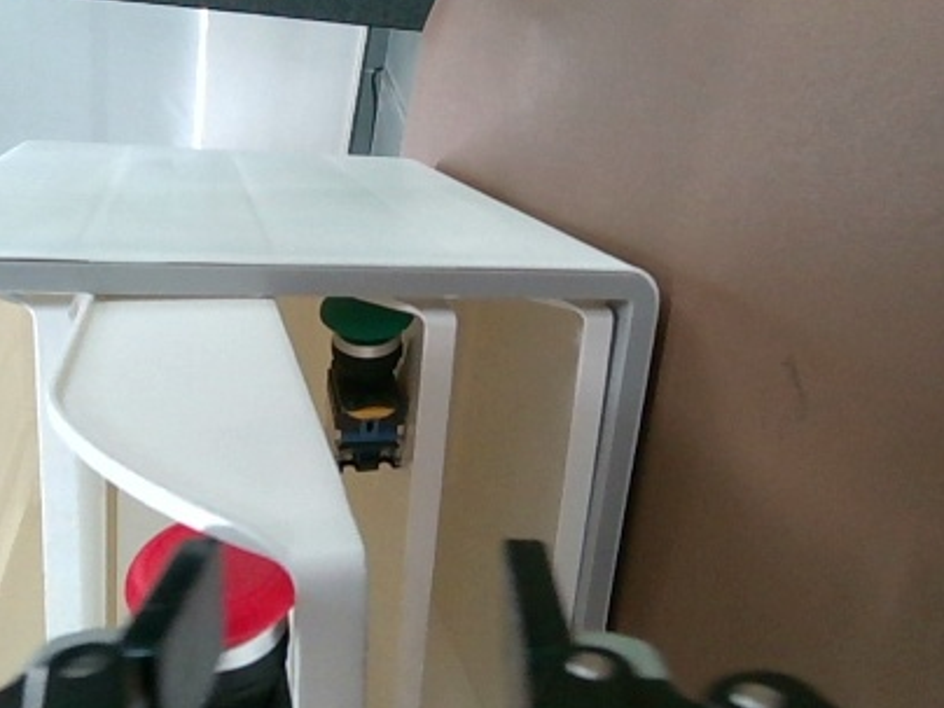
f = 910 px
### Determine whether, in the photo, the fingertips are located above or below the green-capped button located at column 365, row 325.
Below.

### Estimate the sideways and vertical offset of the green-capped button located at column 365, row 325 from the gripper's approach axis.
9 millimetres to the left; 24 millimetres up.

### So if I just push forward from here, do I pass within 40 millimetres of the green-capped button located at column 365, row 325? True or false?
true

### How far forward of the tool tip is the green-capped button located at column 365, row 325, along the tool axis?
201 millimetres.

